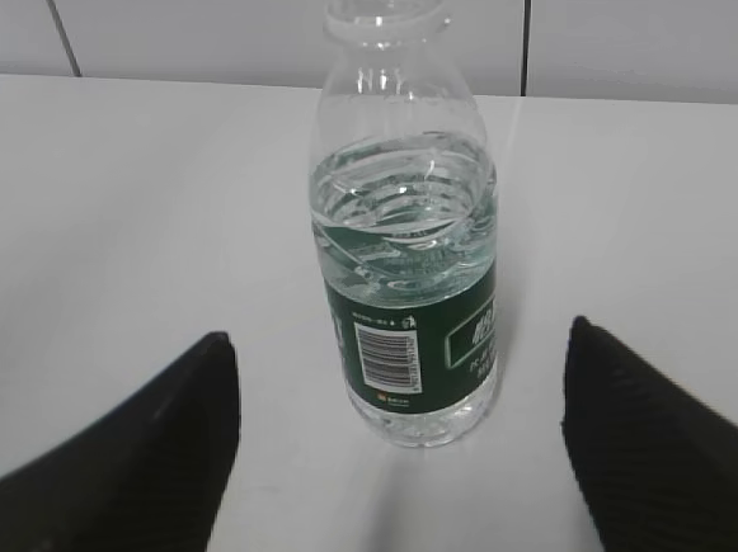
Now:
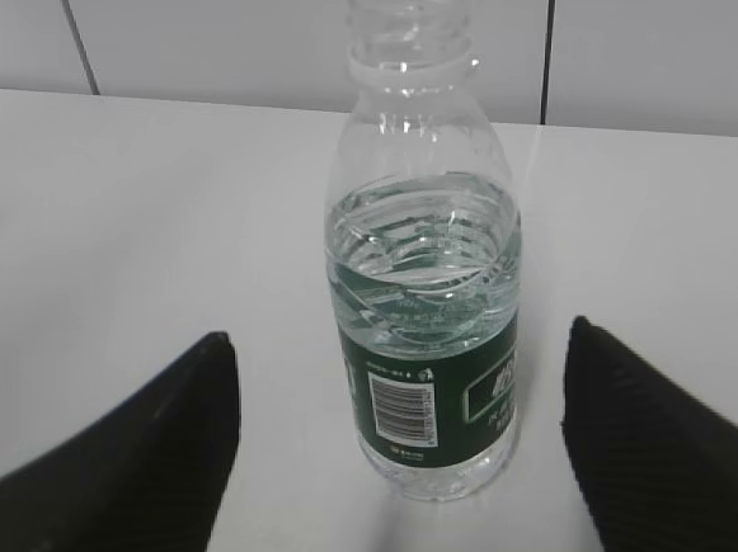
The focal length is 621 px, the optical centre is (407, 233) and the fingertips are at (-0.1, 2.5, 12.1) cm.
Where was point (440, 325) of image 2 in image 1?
[420, 275]
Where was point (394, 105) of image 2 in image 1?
[371, 60]
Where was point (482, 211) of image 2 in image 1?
[459, 169]
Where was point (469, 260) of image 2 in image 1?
[448, 214]
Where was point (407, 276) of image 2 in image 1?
[389, 228]
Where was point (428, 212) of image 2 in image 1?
[408, 171]
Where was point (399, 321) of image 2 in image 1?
[383, 274]
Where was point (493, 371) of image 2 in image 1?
[472, 319]
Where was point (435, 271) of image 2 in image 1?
[416, 225]
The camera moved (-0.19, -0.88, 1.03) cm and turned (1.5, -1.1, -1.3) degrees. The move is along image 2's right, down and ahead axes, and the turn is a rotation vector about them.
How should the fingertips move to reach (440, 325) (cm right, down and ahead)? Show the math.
Same point in image 1: (420, 275)
Lens distortion: small
Corrected for the turn = (420, 275) rotated by (-1.5, 1.1, 1.3) degrees = (431, 292)
Disparity in y = 292 - 325 = -33 px
Pixels from centre = 292 - 233 = 59 px
Depth = (focal length * move down - pixels from centre * move ahead) / disparity = (621 * (-0.88) - 59 * 1.03) / (-33) = (-546.48 - 60.77) / (-33) = -607.25 / (-33) = 18.4 cm
Right of the camera = (x - centre x) * depth / focal length = (440 - 407) * 18.4 / 621 = 1.0 cm
Down from the camera = (y - centre y) * depth / focal length = (325 - 233) * 18.4 / 621 = 2.7 cm
Offset = (right, down, depth) - fingertips = (1.0, 2.7, 18.4) - (-0.1, 2.5, 12.1) = (1.1, 0.2, 6.3) cm
Between the fingers? no
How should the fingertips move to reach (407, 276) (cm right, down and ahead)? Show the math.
Same point in image 1: (389, 228)
Lens distortion: small
Corrected for the turn = (389, 228) rotated by (-1.5, 1.1, 1.3) degrees = (401, 244)
Disparity in y = 244 - 276 = -32 px
Pixels from centre = 244 - 233 = 11 px
Depth = (focal length * move down - pixels from centre * move ahead) / disparity = (621 * (-0.88) - 11 * 1.03) / (-32) = (-546.48 - 11.33) / (-32) = -557.81 / (-32) = 17.4 cm
Right of the camera = (x - centre x) * depth / focal length = (407 - 407) * 17.4 / 621 = 0.0 cm
Down from the camera = (y - centre y) * depth / focal length = (276 - 233) * 17.4 / 621 = 1.2 cm
Offset = (right, down, depth) - fingertips = (0.0, 1.2, 17.4) - (-0.1, 2.5, 12.1) = (0.1, -1.3, 5.3) cm
Between the fingers? no
